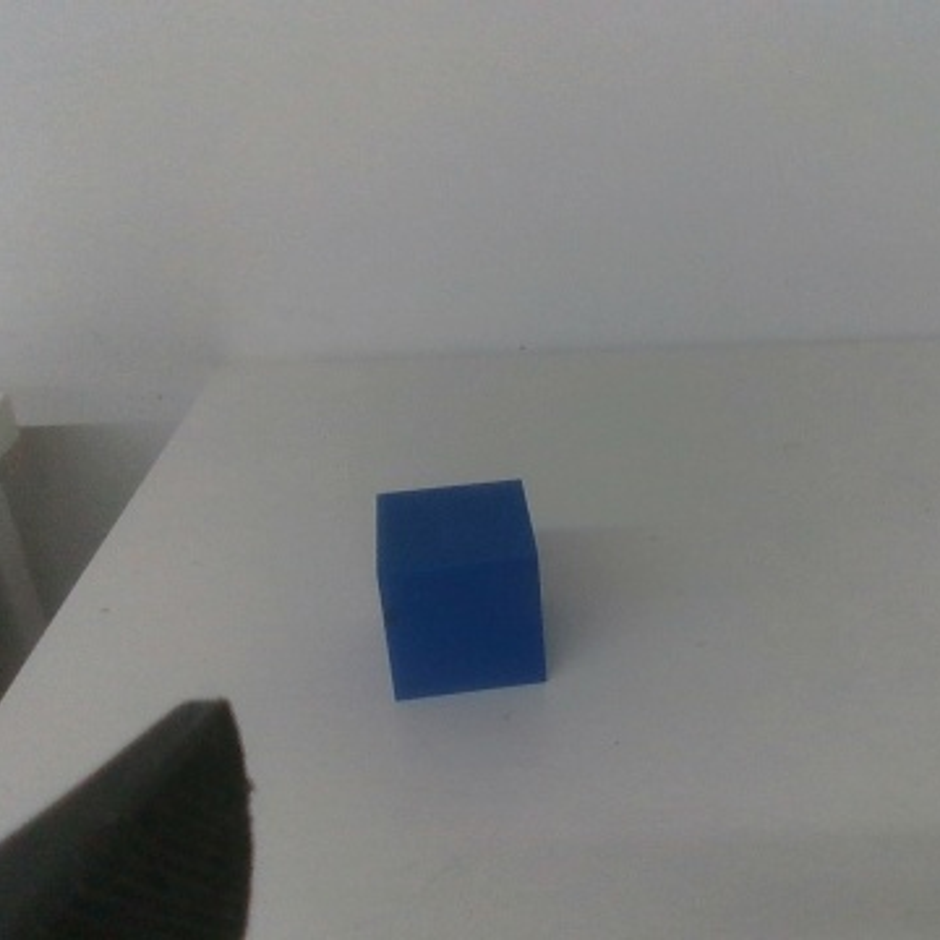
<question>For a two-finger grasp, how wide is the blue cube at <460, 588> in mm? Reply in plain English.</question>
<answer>Approximately 48 mm.</answer>
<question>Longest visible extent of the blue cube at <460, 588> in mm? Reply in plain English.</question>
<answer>67 mm or so.</answer>
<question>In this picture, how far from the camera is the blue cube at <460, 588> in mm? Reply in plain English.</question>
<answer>Depth: 361 mm.</answer>
